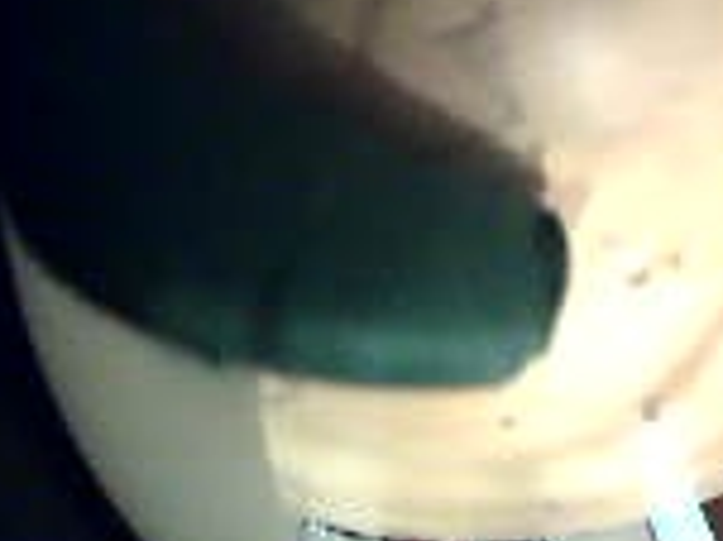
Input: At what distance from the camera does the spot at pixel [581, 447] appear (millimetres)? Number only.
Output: 90
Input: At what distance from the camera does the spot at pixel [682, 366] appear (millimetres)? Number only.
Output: 55
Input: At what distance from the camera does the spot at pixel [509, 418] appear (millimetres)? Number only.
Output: 80
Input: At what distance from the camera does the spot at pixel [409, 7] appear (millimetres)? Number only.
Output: 27
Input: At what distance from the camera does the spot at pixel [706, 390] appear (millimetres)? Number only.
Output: 61
